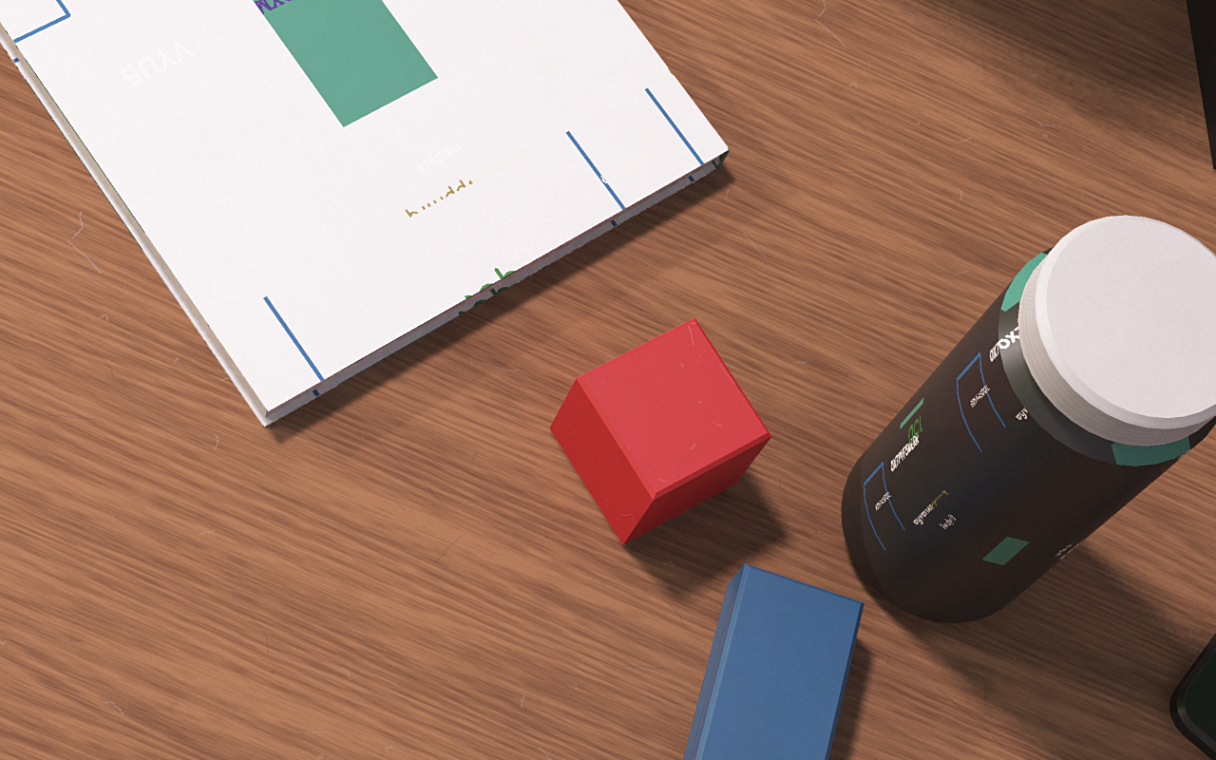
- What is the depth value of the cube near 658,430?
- 27.1 in
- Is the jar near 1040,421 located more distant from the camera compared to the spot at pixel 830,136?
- no
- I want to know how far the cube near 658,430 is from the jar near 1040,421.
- 4.8 in
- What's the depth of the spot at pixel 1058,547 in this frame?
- 26.2 in
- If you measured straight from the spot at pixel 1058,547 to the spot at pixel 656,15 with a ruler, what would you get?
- 8.8 in
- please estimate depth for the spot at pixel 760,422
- 27.4 in
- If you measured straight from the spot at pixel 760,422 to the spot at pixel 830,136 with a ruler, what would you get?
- 4.9 in
